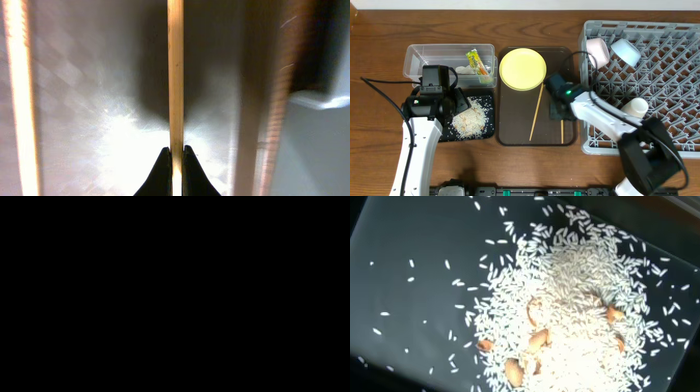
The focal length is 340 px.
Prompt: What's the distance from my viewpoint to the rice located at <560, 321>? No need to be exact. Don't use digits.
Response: Nine inches.

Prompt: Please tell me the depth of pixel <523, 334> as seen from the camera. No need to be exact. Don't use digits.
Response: Nine inches.

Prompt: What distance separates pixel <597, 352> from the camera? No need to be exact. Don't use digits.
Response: Nine inches.

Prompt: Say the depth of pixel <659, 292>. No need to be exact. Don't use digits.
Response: Nine inches.

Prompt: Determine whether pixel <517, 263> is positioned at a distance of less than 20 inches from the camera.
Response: Yes.

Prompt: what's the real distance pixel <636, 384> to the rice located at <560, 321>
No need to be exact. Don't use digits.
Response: Three inches.

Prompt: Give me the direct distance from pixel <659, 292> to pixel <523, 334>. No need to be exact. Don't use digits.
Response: Four inches.

